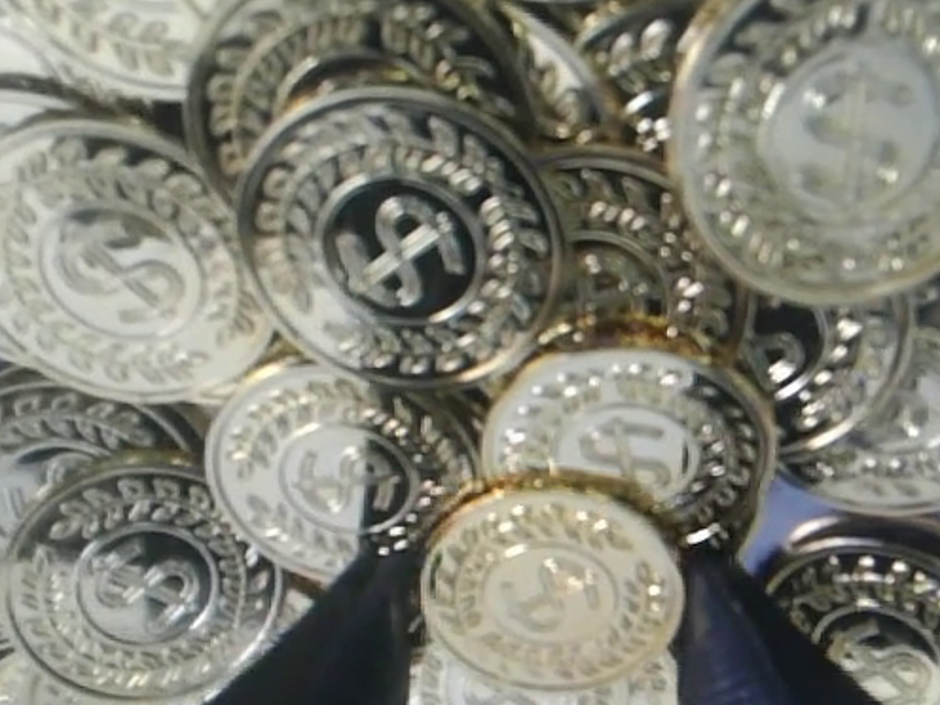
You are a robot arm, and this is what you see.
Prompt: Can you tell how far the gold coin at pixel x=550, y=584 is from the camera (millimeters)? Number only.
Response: 115

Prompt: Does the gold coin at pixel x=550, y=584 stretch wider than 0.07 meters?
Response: No.

